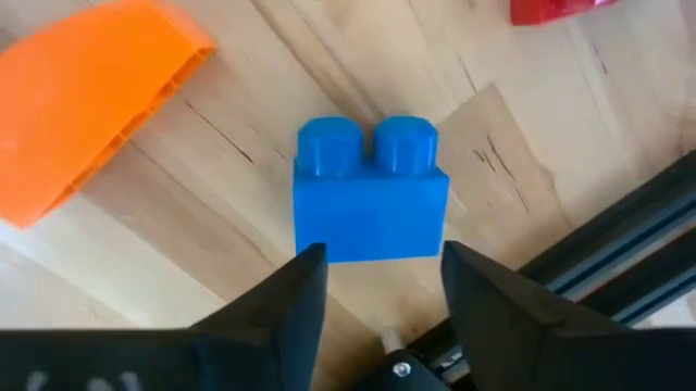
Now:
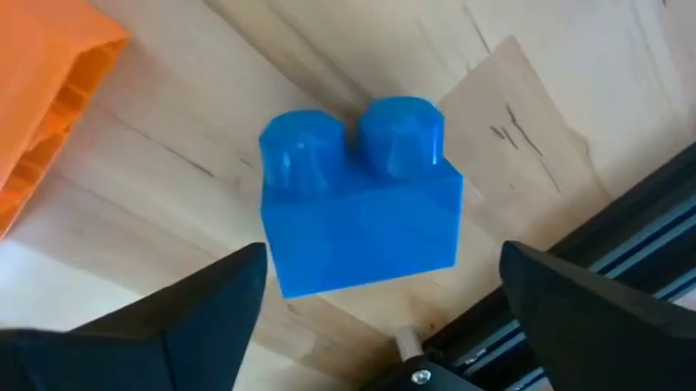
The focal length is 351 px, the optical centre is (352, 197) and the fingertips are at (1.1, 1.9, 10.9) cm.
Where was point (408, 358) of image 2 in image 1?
[391, 351]
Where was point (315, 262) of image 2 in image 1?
[330, 231]
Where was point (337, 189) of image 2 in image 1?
[352, 176]
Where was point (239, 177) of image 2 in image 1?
[272, 165]
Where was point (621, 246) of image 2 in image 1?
[575, 268]
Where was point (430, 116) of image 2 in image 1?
[427, 130]
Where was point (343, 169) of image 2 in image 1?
[358, 164]
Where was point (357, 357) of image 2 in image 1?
[344, 353]
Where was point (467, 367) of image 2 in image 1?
[443, 370]
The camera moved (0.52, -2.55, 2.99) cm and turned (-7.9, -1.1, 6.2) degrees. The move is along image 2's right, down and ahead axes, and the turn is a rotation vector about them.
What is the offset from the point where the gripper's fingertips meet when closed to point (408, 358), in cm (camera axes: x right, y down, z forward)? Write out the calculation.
In image 1: (391, 351)
Lens distortion: small
Corrected for the turn = (391, 351) rotated by (7.9, 1.1, -6.2) degrees = (409, 292)
Disparity in y = 292 - 358 = -66 px
Pixels from centre = 292 - 197 = 95 px
Depth = (focal length × move down - pixels from centre × move ahead) / disparity = (351 × (-2.55) - 95 × 2.99) / (-66) = (-895.05 - 284.05) / (-66) = -1179.1 / (-66) = 17.9 cm
Right of the camera = (x - centre x) × depth / focal length = (408 - 352) × 17.9 / 351 = 2.9 cm
Down from the camera = (y - centre y) × depth / focal length = (358 - 197) × 17.9 / 351 = 8.2 cm
From the fingertips = (right, down, depth) - fingertips = (2.9, 8.2, 17.9) - (1.1, 1.9, 10.9) = (1.8, 6.3, 7.0) cm
If I closed now, would that point be between the fingertips? no
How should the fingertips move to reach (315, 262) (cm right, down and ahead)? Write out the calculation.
In image 1: (330, 231)
Lens distortion: small
Corrected for the turn = (330, 231) rotated by (7.9, 1.1, -6.2) degrees = (338, 184)
Disparity in y = 184 - 262 = -78 px
Pixels from centre = 184 - 197 = -13 px
Depth = (focal length × move down - pixels from centre × move ahead) / disparity = (351 × (-2.55) - (-13) × 2.99) / (-78) = (-895.05 - (-38.87)) / (-78) = -856.18 / (-78) = 11.0 cm
Right of the camera = (x - centre x) × depth / focal length = (315 - 352) × 11.0 / 351 = -1.2 cm
Down from the camera = (y - centre y) × depth / focal length = (262 - 197) × 11.0 / 351 = 2.0 cm
From the fingertips = (right, down, depth) - fingertips = (-1.2, 2.0, 11.0) - (1.1, 1.9, 10.9) = (-2.3, 0.1, 0.1) cm
If I closed now, would that point be between the fingertips? maybe
